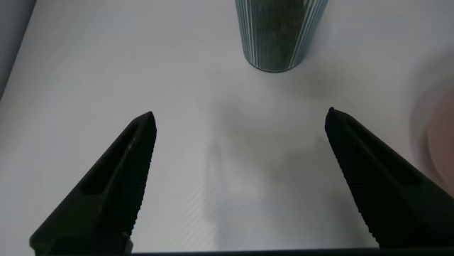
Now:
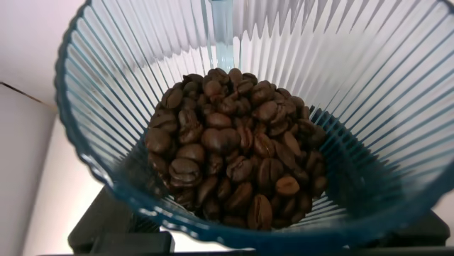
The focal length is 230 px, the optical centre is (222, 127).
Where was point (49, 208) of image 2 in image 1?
[34, 65]
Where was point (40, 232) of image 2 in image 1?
[23, 84]
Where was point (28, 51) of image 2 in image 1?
out of view
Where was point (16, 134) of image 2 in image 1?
out of view
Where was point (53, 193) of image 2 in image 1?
[40, 53]
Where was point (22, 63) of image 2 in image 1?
out of view
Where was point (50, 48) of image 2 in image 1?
out of view
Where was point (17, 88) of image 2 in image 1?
out of view
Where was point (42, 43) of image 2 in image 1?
out of view
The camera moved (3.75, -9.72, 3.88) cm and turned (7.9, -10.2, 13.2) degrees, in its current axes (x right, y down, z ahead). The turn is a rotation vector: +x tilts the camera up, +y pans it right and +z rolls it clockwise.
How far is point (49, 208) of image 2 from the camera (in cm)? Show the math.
Match in image 1: (34, 65)
Lens distortion: small
Without the rotation = (34, 65) rotated by (-7.9, 10.2, -13.2) degrees = (92, 137)
Parallax in y = 137 - 208 = -71 px
Pixels from centre = 137 - 127 = 10 px
Depth = (focal length * move down - pixels from centre * move ahead) / parallax = (230 * (-9.72) - 10 * 3.88) / (-71) = (-2235.6 - 38.8) / (-71) = -2274.4 / (-71) = 32.0 cm
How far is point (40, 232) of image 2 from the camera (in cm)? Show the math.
Match in image 1: (23, 84)
Lens distortion: small
Without the rotation = (23, 84) rotated by (-7.9, 10.2, -13.2) degrees = (85, 155)
Parallax in y = 155 - 232 = -77 px
Pixels from centre = 155 - 127 = 28 px
Depth = (focal length * move down - pixels from centre * move ahead) / parallax = (230 * (-9.72) - 28 * 3.88) / (-77) = (-2235.6 - 108.64) / (-77) = -2344.24 / (-77) = 30.4 cm
